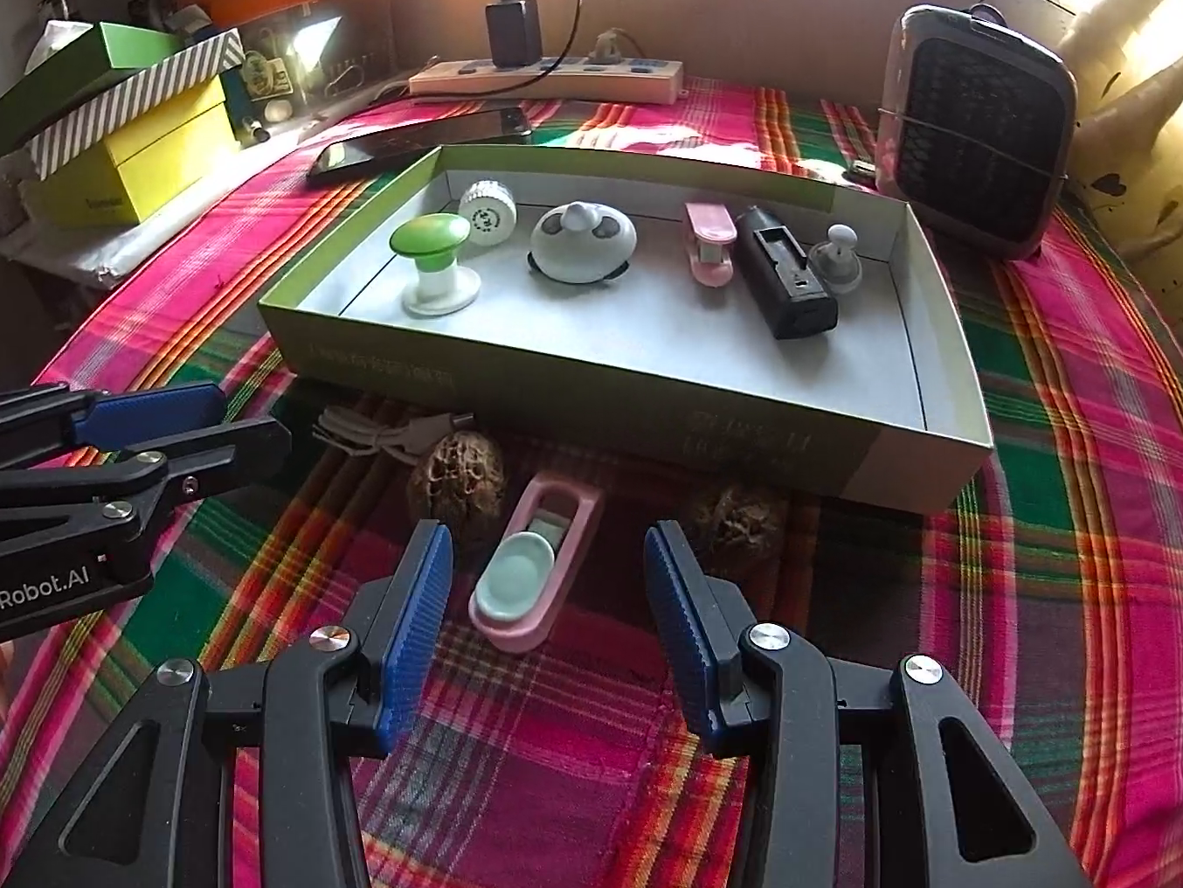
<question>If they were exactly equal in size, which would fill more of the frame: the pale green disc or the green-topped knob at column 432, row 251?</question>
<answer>The pale green disc.</answer>
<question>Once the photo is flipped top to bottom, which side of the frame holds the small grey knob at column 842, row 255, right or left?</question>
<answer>Right.</answer>
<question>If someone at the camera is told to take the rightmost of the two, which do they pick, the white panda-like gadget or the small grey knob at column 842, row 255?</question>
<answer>The small grey knob.</answer>
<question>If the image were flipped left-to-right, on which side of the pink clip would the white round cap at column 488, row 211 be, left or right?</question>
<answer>Right.</answer>
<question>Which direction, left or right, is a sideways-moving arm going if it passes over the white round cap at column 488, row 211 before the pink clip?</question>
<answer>Right.</answer>
